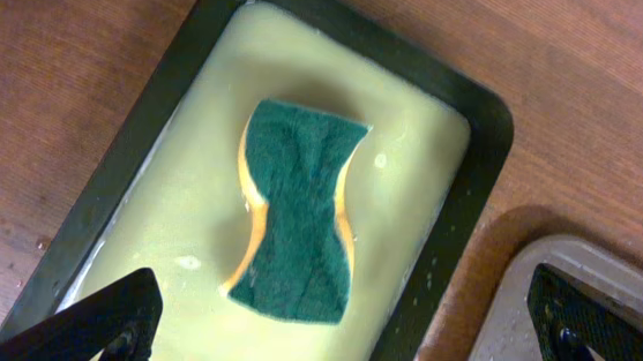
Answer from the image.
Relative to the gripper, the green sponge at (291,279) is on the left.
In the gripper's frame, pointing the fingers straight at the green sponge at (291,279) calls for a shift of 3.0 cm left and 7.7 cm down.
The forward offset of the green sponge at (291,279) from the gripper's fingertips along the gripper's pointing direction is 8.1 cm.
